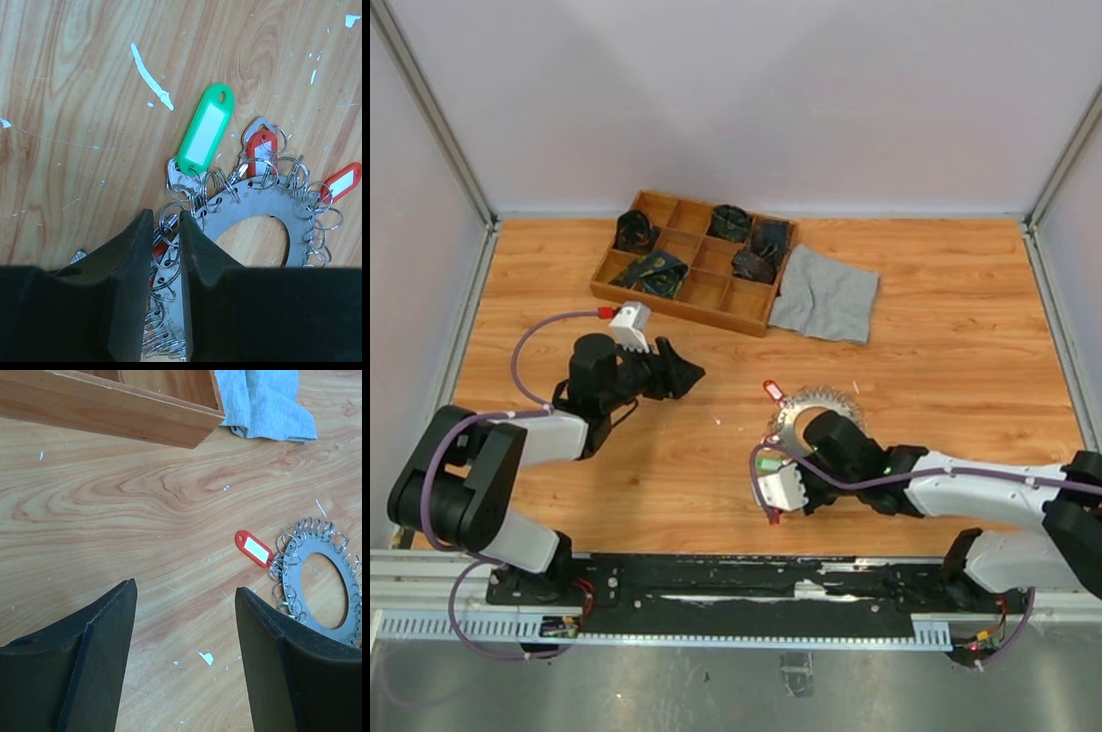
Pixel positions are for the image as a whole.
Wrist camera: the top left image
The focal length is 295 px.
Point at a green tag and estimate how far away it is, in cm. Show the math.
Pixel: (204, 134)
Endpoints: (187, 174), (226, 85)
Span in the image = sqrt((226 - 187)**2 + (174 - 85)**2) = 97 px
True span ~ 4.9 cm
Depth = focal length * true span / span in the image = 295 * 4.9 / 97 = 14.9 cm
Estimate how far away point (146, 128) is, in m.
0.137
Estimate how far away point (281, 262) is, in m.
0.227
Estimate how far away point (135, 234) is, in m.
0.107
